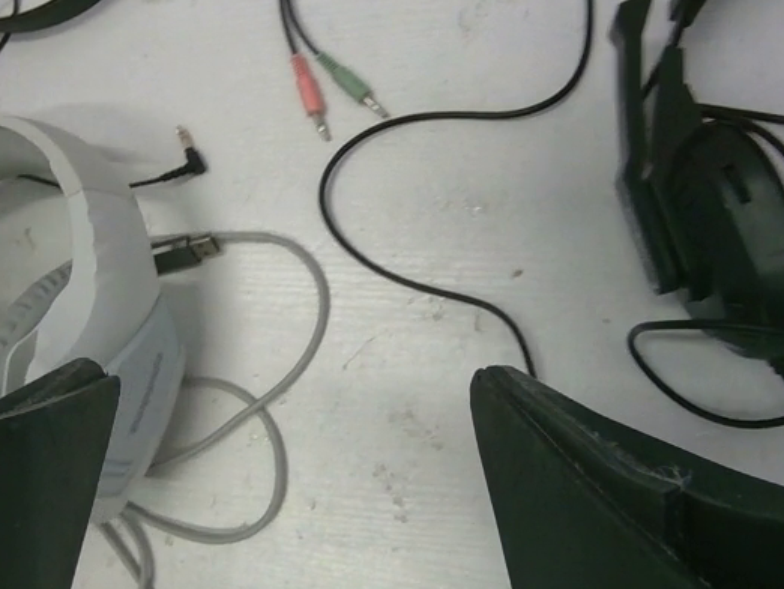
To widen the gap between the ear cup at pixel x=0, y=373 and the black headset at pixel x=721, y=238 by moving only the ear cup at pixel x=0, y=373, should it be shoved right or left in the image? -> Left.
To nudge the ear cup at pixel x=0, y=373 with the gripper, which way should the gripper head, right or left, from the camera's view? -> Left.
Starting a slow downward pan at the top of the picture, which would a viewer see before the other: the black headset at pixel x=721, y=238 or the ear cup at pixel x=0, y=373? -> The black headset.
If objects were handed over in order from the top of the image to the bottom, which of the black headset at pixel x=721, y=238 or the ear cup at pixel x=0, y=373 would be handed over last? -> The ear cup.
